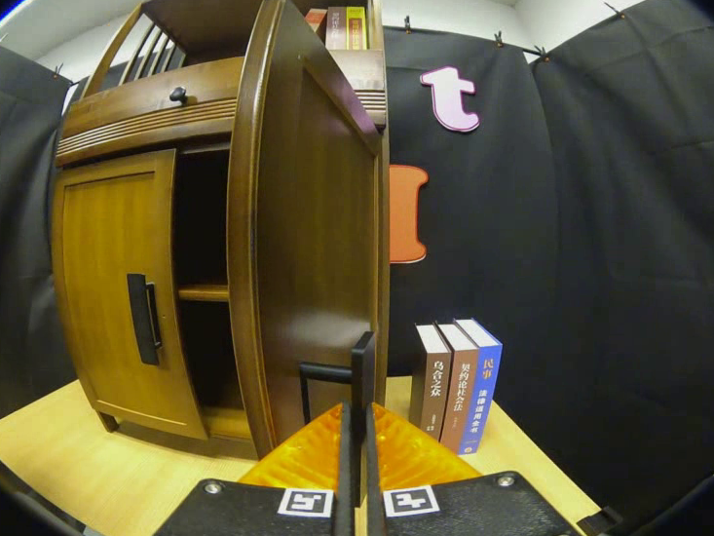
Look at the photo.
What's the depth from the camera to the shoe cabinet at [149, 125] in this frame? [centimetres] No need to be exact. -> Depth: 28 cm.
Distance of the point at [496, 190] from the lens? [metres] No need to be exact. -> Approximately 0.72 m.
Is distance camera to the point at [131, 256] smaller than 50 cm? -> Yes
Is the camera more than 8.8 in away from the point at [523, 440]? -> Yes
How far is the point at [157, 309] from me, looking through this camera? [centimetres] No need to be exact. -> Roughly 32 cm.
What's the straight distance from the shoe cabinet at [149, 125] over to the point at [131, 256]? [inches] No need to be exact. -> 7 in or so.
